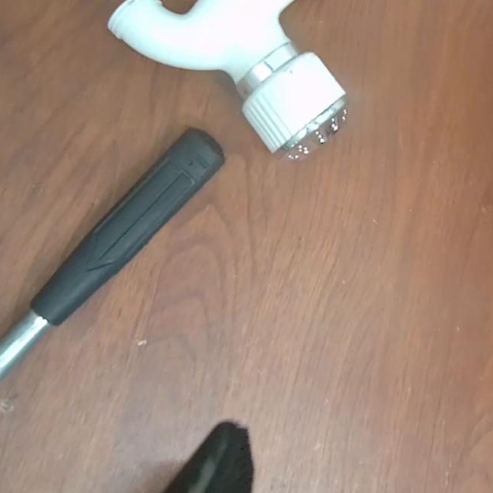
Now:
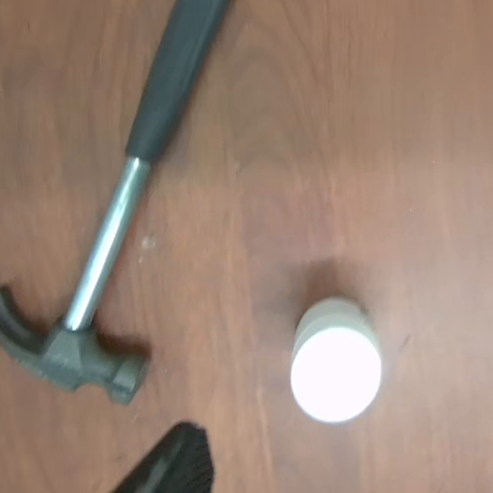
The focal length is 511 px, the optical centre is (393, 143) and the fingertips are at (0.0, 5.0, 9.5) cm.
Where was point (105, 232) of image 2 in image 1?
out of view
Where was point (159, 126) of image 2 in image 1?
[85, 288]
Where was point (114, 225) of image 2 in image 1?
out of view
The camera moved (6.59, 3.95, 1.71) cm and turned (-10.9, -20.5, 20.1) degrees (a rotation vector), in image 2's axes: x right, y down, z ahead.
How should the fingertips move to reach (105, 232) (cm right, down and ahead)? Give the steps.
In image 1: out of view, so can't triangulate
Estimated depth ≈ 19.5 cm
Right of the camera ≈ -11.0 cm
Down from the camera ≈ 3.1 cm
From the fingertips = (right, down, depth) - fingertips = (-11.0, 3.1, 19.5) - (0.0, 5.0, 9.5) = (-11.0, -1.9, 10.0) cm
Between the fingers? no
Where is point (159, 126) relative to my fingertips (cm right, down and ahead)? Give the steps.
In image 1: (85, 288)
Lens distortion: small
Without the rotation = (85, 288) rotated by (10.9, 20.5, -20.1) degrees = (343, 230)
Disparity in x = 343 - 159 = 184 px
Pixels from centre = 343 - 393 = -50 px
Depth = (focal length × move right - pixels from centre × move ahead) / disparity = (511 × 6.59 - (-50) × 1.71) / 184 = (3367.49 - (-85.5)) / 184 = 3452.99 / 184 = 18.8 cm
Right of the camera = (x - centre x) × depth / focal length = (159 - 393) × 18.8 / 511 = -8.6 cm
Down from the camera = (y - centre y) × depth / focal length = (126 - 143) × 18.8 / 511 = -0.6 cm
From the fingertips = (right, down, depth) - fingertips = (-8.6, -0.6, 18.8) - (0.0, 5.0, 9.5) = (-8.6, -5.6, 9.3) cm
Between the fingers? no
